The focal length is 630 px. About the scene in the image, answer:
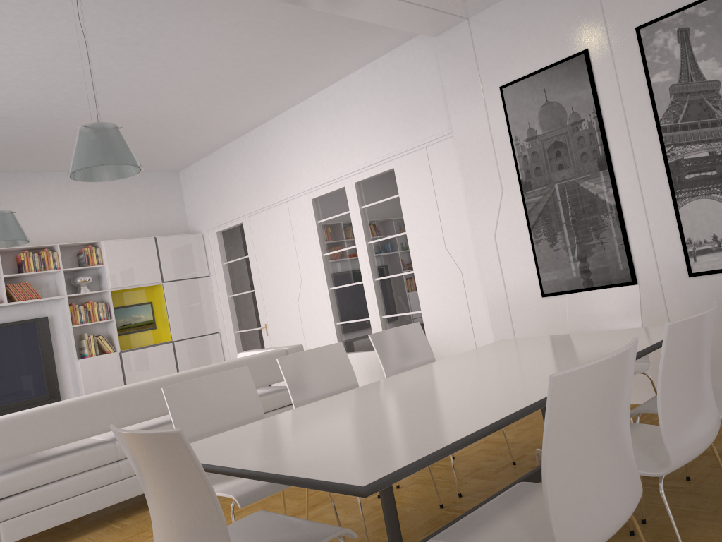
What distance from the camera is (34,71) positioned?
5215mm

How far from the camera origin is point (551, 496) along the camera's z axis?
58.1 inches

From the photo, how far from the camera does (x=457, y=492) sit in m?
3.49

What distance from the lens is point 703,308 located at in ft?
13.9

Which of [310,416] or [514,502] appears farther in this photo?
[310,416]

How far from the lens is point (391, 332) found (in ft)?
13.2

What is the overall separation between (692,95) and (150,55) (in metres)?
4.21

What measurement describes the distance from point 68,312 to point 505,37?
6.01m

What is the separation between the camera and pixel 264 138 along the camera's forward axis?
7884 millimetres

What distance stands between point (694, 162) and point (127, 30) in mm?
4227

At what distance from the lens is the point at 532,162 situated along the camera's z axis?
5042 mm

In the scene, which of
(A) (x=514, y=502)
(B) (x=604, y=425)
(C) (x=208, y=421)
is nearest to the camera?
(B) (x=604, y=425)

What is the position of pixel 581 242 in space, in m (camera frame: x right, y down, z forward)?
(1.70, -0.12, 4.81)

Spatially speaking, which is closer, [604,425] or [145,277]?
[604,425]

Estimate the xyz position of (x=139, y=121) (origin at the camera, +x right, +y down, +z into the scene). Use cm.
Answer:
(-244, -151, 691)

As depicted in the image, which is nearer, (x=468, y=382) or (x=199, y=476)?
(x=199, y=476)

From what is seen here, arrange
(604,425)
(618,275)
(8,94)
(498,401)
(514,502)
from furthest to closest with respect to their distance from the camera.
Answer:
(8,94) > (618,275) > (498,401) > (514,502) > (604,425)

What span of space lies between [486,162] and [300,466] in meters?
4.02

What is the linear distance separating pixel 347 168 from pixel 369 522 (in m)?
4.29

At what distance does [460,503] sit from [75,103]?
5128 mm

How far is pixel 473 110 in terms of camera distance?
5.42 metres

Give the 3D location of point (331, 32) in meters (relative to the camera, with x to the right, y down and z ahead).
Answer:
(-0.27, -2.00, 5.54)

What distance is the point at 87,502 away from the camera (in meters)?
4.00
